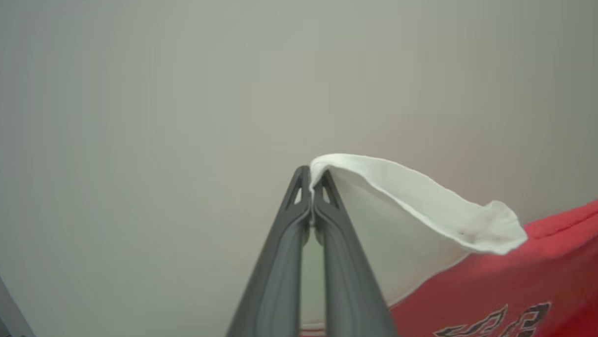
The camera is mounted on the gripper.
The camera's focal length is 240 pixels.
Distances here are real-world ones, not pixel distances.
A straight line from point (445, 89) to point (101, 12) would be 394 millimeters long.
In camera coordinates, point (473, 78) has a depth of 280 millimeters.
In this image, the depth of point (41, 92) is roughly 253 millimeters.
